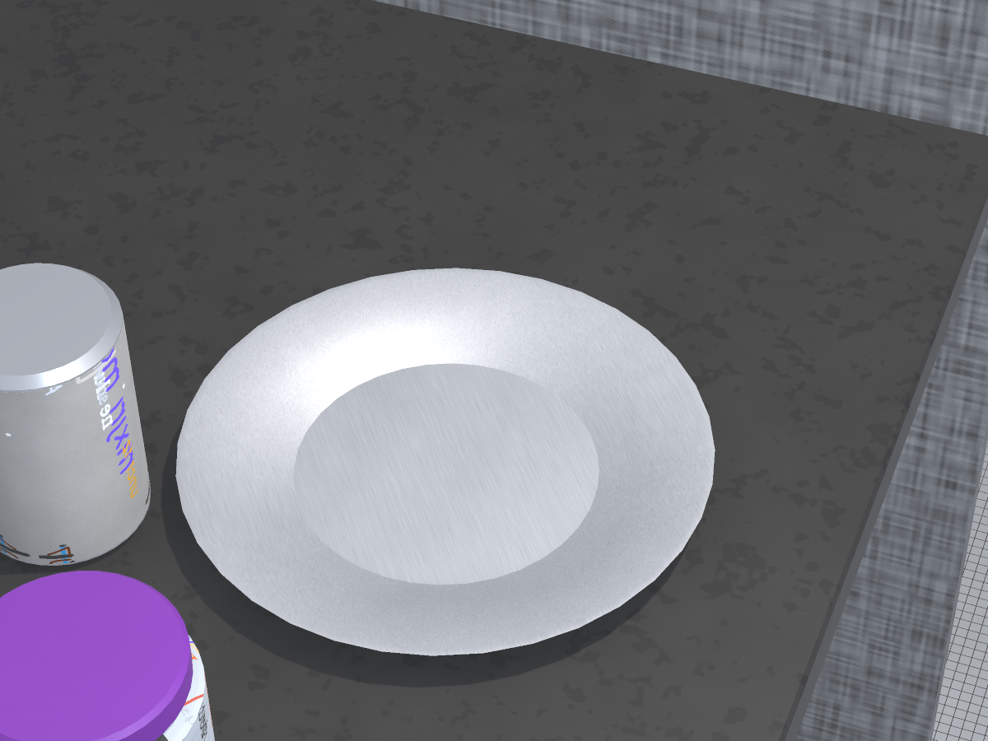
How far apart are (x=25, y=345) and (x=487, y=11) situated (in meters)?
0.48

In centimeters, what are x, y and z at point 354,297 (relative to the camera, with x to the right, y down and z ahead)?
(-6.4, -3.3, 109.6)

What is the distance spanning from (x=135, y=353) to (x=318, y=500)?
131mm

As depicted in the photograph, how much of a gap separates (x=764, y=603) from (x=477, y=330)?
7.69 inches

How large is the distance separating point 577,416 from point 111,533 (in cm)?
21.0

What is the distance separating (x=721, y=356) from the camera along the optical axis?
108.9cm

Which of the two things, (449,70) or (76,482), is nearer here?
(76,482)

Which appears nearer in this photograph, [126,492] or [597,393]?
[126,492]

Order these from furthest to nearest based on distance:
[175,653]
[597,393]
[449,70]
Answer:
[449,70], [597,393], [175,653]

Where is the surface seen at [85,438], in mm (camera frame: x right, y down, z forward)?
(-163, 27, 955)

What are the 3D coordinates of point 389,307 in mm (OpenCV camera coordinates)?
(-48, -29, 1095)

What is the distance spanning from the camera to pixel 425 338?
108.8 cm

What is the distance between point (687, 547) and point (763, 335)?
13.6 centimetres

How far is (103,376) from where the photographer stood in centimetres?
94.5

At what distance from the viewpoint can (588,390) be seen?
1.06 meters

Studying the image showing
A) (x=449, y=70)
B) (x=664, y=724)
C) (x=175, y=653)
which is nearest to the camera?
(x=175, y=653)

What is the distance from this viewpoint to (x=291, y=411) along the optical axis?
1.06m

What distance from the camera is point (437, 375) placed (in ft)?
3.53

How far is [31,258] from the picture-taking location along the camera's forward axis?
1144 millimetres

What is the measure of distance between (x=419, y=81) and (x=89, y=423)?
14.07 inches

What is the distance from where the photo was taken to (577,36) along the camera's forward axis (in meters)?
1.33

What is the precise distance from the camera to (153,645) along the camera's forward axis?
0.84m
